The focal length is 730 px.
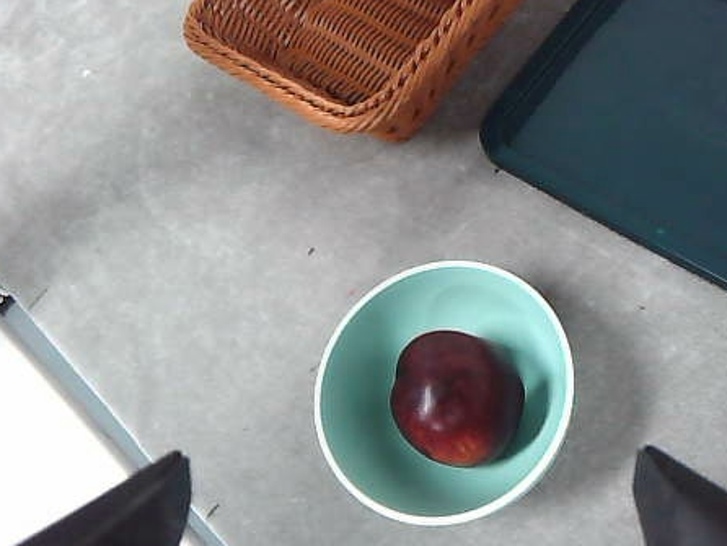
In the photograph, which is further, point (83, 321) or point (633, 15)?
point (83, 321)

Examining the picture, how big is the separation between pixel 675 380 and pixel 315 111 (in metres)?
0.23

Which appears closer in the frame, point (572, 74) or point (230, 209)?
point (572, 74)

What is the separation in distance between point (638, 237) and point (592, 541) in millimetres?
150

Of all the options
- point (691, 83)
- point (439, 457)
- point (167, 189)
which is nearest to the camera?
point (439, 457)

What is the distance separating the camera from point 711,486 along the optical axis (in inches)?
3.98

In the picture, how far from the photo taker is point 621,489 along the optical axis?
32.2 centimetres

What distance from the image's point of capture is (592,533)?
0.32 m

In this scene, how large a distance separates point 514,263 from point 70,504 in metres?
0.29

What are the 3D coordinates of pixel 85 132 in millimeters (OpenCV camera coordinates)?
(-213, -108, 588)

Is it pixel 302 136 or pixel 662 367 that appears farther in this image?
pixel 302 136

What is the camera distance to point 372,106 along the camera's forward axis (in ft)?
1.29

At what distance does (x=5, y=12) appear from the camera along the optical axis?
0.71 metres

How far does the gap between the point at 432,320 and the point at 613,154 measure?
13.4cm

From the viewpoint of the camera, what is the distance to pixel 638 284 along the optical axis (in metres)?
0.36

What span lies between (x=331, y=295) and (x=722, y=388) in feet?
0.70

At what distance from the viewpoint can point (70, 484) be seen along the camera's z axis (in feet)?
1.47

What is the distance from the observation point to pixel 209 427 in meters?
0.43

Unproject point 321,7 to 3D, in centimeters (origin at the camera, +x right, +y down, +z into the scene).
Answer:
(-2.8, -18.5, 52.3)

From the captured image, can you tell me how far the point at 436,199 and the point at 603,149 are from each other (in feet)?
0.32

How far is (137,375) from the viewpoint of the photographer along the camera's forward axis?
46.4 cm

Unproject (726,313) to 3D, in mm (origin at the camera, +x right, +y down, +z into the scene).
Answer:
(169, 19, 334)

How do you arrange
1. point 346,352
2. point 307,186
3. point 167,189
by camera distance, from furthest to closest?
point 167,189 → point 307,186 → point 346,352
